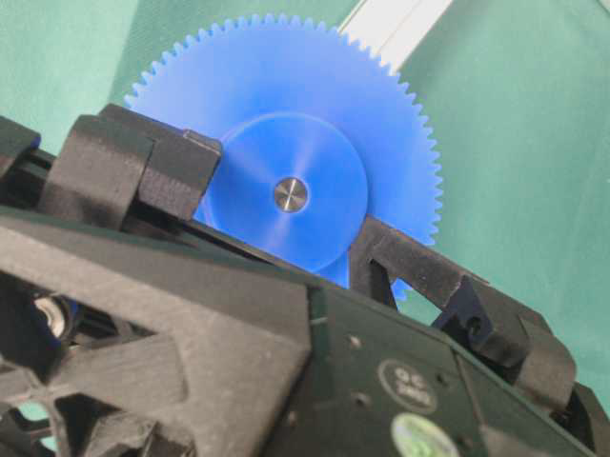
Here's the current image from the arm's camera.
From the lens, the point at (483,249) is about 27.8 centimetres away.
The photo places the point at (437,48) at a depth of 27.7 centimetres.
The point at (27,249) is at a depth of 9.1 centimetres.
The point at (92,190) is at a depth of 11.6 centimetres.
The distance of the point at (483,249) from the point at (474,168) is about 3.7 centimetres.
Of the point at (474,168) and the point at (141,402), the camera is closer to the point at (141,402).
